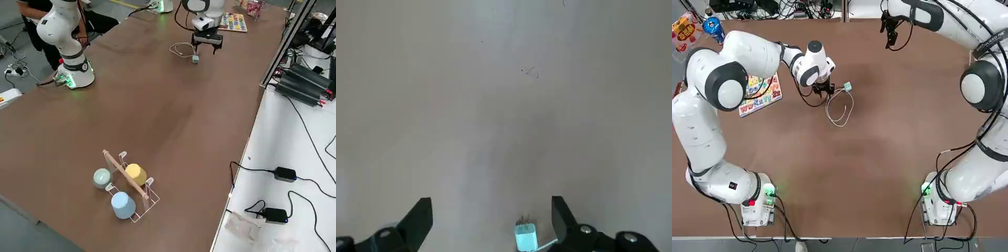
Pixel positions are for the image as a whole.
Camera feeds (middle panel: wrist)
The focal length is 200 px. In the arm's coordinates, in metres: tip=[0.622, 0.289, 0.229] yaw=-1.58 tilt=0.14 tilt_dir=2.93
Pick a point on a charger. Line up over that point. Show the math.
Charger: at (525, 237)
Spot straight below the gripper: (504, 125)
Gap right in the picture ≈ 0.041 m
Gap up in the picture ≈ -0.224 m
Picture right, in the arm's axes = (cos(yaw), sin(yaw)) = (cos(-1.58), sin(-1.58)) = (-0.009, -1.000)
Picture up, in the arm's axes = (-sin(yaw), cos(yaw)) = (1.000, -0.009)
Move = gap right · picture right + gap up · picture up = 0.041 · (-0.009, -1.000) + (-0.224) · (1.000, -0.009) = (-0.224, -0.039) m
Goal = tip + move = (0.622, 0.289) + (-0.224, -0.039) = (0.398, 0.250) m
Length of the move = √((-0.224)² + (-0.039)²) = 0.227 m
Already lined up (within 0.02 m)? 0.227 ≥ 0.02, so no
